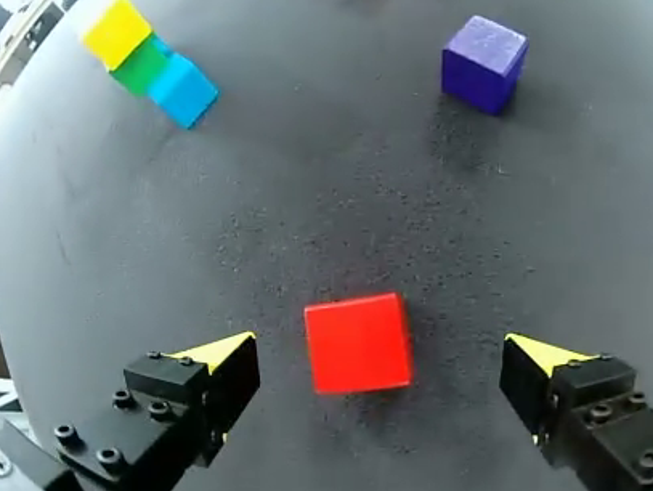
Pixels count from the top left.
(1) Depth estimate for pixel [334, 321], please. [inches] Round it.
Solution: Roughly 4 inches
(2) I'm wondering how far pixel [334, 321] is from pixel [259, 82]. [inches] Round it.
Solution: Roughly 6 inches
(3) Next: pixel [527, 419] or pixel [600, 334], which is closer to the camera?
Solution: Pixel [527, 419]
